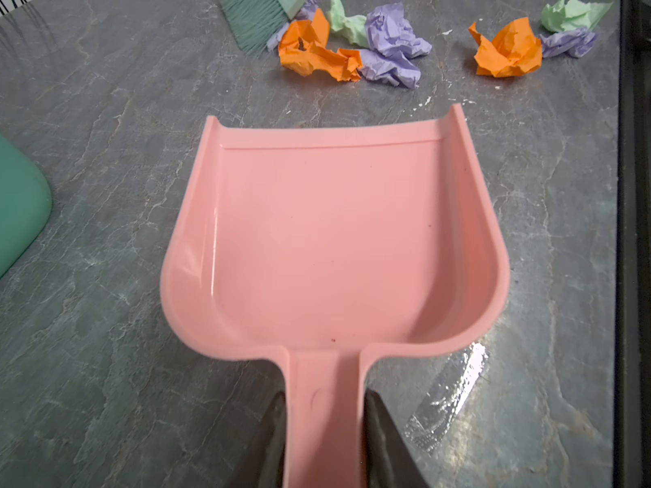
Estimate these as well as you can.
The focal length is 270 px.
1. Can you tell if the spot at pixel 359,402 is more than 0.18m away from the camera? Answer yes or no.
no
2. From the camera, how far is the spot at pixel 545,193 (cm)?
23
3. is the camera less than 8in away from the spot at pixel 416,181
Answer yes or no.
yes
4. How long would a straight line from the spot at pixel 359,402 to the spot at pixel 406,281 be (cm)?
6
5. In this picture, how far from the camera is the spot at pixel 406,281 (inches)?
5
